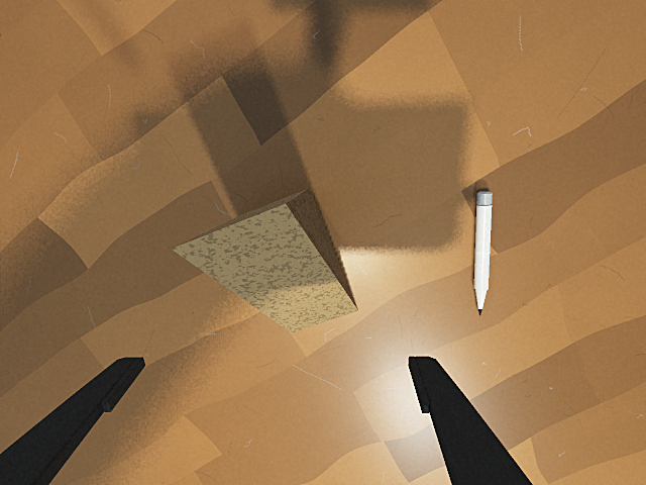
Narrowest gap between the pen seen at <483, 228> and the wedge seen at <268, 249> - 3.3 inches
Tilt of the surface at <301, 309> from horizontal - 45 deg
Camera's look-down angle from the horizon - 76 deg
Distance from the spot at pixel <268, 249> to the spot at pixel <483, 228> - 5.7 inches
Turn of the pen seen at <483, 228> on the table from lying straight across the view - 86 deg
